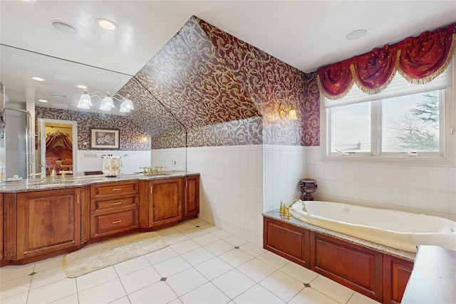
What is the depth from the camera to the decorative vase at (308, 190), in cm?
293.8
